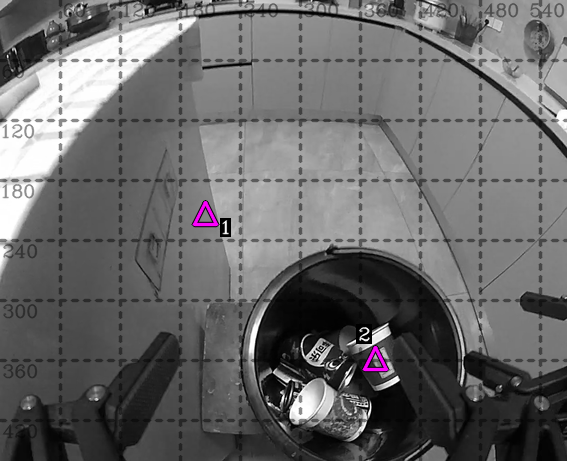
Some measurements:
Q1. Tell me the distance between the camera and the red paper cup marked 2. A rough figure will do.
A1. 318 mm

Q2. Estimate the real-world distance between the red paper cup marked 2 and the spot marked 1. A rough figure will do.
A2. 484 mm

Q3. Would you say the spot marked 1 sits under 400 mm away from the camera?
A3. Nope

